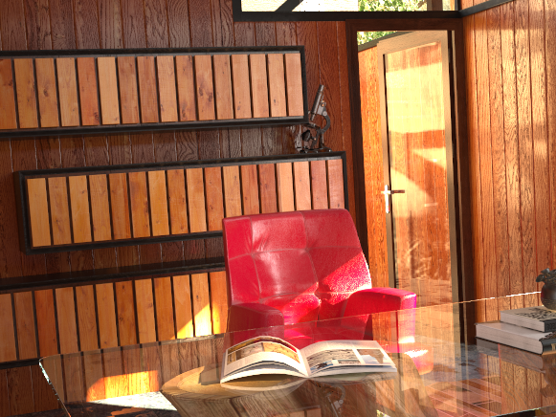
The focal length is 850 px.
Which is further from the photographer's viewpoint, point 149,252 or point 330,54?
point 330,54

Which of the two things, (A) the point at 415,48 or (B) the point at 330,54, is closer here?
(B) the point at 330,54

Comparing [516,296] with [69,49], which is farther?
[69,49]

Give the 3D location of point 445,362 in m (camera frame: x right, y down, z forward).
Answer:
(0.41, 0.38, 2.09)

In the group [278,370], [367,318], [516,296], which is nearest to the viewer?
[278,370]

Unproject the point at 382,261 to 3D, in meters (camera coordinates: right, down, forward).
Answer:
(0.75, 0.38, 6.12)

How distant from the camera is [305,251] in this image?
11.6 feet

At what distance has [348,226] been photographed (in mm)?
3454

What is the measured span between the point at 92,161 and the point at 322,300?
150 centimetres

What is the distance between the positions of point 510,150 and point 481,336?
254 cm

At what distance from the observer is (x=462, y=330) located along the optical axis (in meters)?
2.47

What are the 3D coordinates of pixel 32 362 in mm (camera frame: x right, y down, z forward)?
(-1144, 714, 3870)

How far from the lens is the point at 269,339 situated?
2.26 metres

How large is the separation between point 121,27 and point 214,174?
899 millimetres

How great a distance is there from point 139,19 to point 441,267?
92.5 inches

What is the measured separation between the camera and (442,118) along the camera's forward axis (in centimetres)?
515

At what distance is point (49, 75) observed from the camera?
3.85m

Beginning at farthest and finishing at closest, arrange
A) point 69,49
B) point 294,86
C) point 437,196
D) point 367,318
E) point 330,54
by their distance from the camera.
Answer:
point 437,196, point 330,54, point 294,86, point 69,49, point 367,318

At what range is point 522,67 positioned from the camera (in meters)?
4.55

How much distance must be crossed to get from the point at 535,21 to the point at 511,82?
353 millimetres

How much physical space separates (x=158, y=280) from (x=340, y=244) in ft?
3.42

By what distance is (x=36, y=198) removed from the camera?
3842 millimetres

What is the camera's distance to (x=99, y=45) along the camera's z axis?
4.25m
